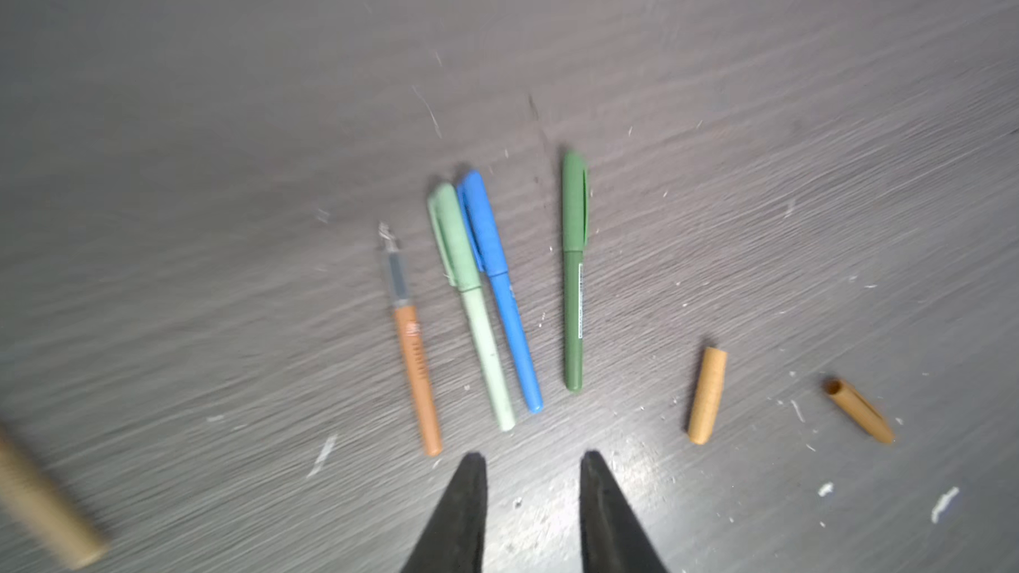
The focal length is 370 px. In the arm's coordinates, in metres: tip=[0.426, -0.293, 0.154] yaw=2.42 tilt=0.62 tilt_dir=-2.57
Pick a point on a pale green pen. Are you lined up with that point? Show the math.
Pale green pen: at (446, 215)
Where the gripper would land, going straight down: (481, 382)
Error right in the picture ~ -0.023 m
Error up in the picture ~ 0.091 m
Picture right, in the arm's axes = (cos(yaw), sin(yaw)) = (cos(2.42), sin(2.42)) = (-0.751, 0.661)
Picture up, in the arm's axes = (-sin(yaw), cos(yaw)) = (-0.661, -0.751)
Move = error right * picture right + error up * picture up = -0.023 * (-0.751, 0.661) + 0.091 * (-0.661, -0.751) = (-0.043, -0.084) m
Target = tip + move = (0.426, -0.293) + (-0.043, -0.084) = (0.383, -0.377) m
Distance to move = sqrt((-0.043)**2 + (-0.084)**2) = 0.094 m
Lined up (within 0.02 m)? 0.094 >= 0.02, so no
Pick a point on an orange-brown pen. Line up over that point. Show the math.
Orange-brown pen: at (409, 329)
Where the gripper would land, going straight down: (481, 382)
Error right in the picture ~ -0.041 m
Error up in the picture ~ 0.030 m
Picture right, in the arm's axes = (cos(yaw), sin(yaw)) = (cos(2.42), sin(2.42)) = (-0.751, 0.661)
Picture up, in the arm's axes = (-sin(yaw), cos(yaw)) = (-0.661, -0.751)
Move = error right * picture right + error up * picture up = -0.041 * (-0.751, 0.661) + 0.030 * (-0.661, -0.751) = (0.011, -0.050) m
Target = tip + move = (0.426, -0.293) + (0.011, -0.050) = (0.437, -0.343) m
Distance to move = sqrt(0.011**2 + (-0.050)**2) = 0.051 m
Already lined up (within 0.02 m)? 0.051 >= 0.02, so no
